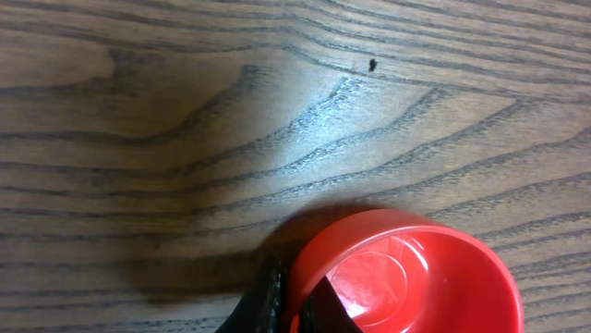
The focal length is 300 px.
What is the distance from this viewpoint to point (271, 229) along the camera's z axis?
0.10 meters

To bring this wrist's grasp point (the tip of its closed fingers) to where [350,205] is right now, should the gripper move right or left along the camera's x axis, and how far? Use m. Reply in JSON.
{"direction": "right", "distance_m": 0.019}

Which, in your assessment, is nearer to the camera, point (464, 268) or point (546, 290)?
point (464, 268)

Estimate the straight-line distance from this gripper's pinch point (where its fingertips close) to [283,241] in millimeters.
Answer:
10

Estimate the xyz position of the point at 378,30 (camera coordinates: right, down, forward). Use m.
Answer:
(0.025, -0.042, 0.093)

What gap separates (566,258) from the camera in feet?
0.39

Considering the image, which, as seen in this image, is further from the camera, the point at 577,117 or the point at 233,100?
the point at 577,117

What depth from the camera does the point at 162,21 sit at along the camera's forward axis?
0.272 ft

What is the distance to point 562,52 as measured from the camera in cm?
10.5

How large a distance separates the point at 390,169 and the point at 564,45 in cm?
7.7

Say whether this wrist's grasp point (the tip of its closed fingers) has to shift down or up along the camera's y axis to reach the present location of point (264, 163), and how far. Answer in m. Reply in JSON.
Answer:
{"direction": "up", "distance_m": 0.035}

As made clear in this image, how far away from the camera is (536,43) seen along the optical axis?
103 millimetres

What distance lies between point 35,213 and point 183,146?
4.5cm

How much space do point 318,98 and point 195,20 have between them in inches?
1.63

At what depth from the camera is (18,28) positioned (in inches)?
3.06

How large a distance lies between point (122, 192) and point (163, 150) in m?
0.02

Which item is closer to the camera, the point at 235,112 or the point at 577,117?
the point at 235,112

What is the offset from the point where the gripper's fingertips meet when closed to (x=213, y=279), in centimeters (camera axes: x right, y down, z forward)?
(-2.5, 0.2, 0.0)

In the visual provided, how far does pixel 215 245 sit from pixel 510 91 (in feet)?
0.37

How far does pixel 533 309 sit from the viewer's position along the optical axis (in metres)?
0.12

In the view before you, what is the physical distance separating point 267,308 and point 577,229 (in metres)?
0.13

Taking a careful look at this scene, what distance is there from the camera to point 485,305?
9.8cm

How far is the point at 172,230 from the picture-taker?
9.1cm

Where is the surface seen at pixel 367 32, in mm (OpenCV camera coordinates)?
(22, -42, 93)

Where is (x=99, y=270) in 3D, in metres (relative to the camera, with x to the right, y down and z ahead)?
(-0.059, 0.031, 0.089)
